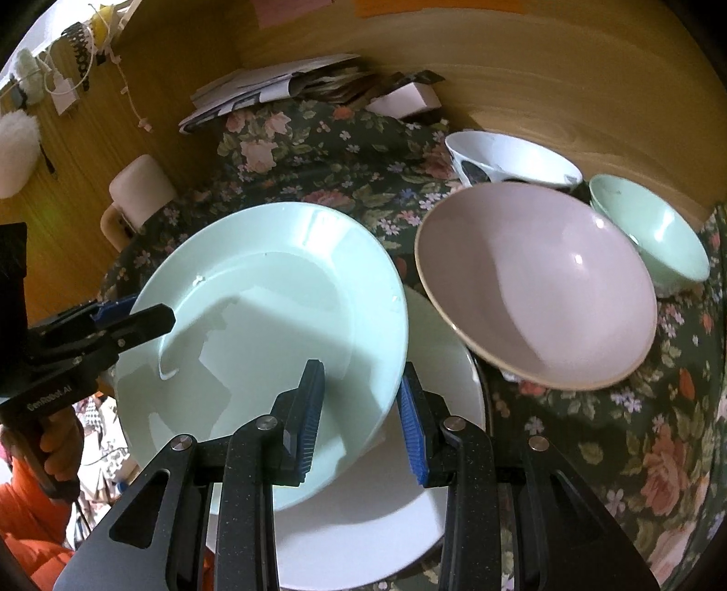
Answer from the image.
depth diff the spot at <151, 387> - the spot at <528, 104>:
-0.101 meters
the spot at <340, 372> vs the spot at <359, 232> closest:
The spot at <340, 372>
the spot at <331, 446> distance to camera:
0.099 meters
